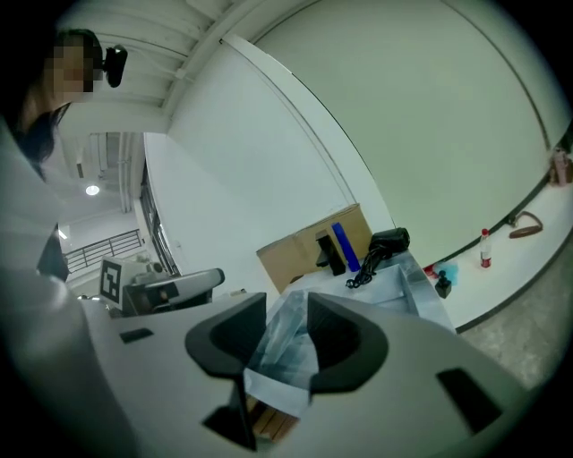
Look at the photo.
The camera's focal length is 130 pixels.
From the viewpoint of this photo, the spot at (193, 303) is 14.7 centimeters away.
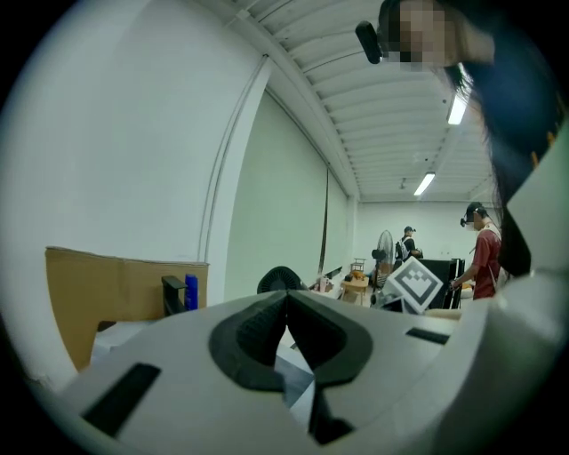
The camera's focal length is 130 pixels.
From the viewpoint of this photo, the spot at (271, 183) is 108.5 centimeters away.
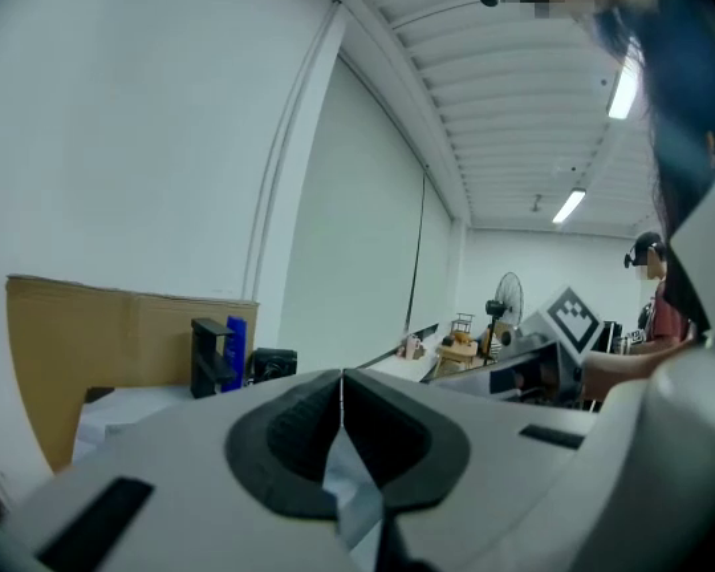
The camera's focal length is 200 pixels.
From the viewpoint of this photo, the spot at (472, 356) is 225.7 centimeters away.
